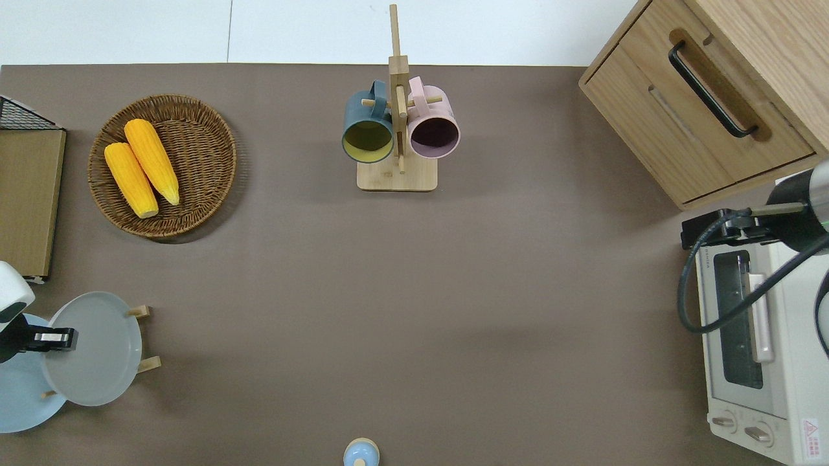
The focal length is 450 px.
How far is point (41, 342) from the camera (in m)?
0.599
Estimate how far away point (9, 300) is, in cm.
51.9
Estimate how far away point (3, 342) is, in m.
0.547
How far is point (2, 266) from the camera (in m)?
0.534
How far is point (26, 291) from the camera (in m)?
0.530
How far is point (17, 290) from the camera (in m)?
0.525
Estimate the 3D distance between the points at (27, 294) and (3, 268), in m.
0.044
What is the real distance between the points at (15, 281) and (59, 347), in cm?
13.6
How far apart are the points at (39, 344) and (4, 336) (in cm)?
5.6
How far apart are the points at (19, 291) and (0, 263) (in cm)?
4.6
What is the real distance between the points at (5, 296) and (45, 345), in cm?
15.6
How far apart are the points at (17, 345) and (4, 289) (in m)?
0.093
